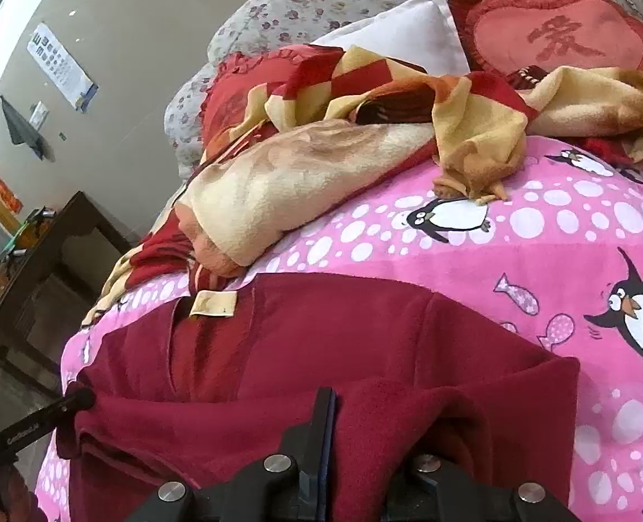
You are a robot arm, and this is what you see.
The image puts the point at 222,493 at a depth of 0.066m.
Between the point at 453,54 and the point at 627,442, the one lying at greater depth is the point at 453,54.
By my estimate, the point at 81,220 is 1.495m from the camera.
Of the two, the point at 400,53 and the point at 107,234, the one nearest the camera is the point at 400,53.
